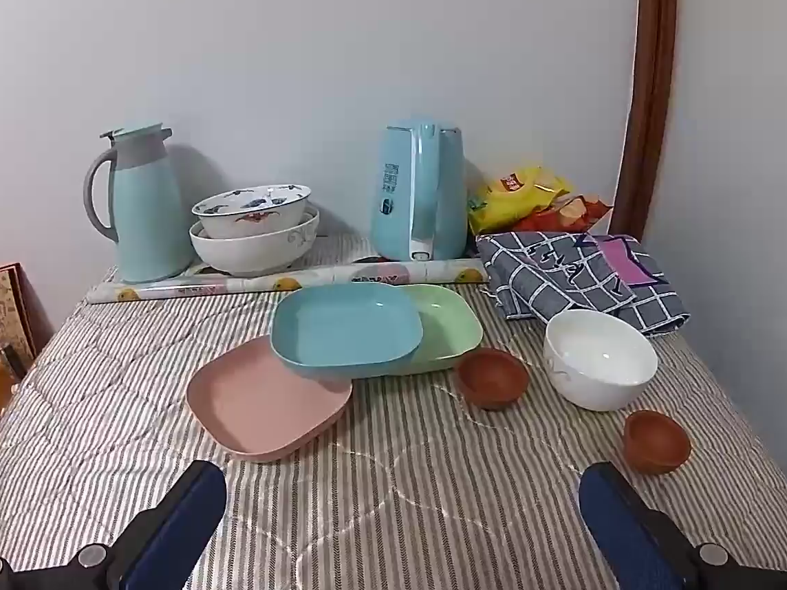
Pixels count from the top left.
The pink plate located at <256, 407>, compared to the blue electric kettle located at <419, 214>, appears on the left side in the image.
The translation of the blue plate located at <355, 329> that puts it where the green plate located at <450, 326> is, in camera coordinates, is 10.4 centimeters right, 0.6 centimeters up and 6.4 centimeters forward.
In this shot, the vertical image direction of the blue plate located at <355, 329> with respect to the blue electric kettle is down.
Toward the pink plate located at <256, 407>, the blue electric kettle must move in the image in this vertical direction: down.
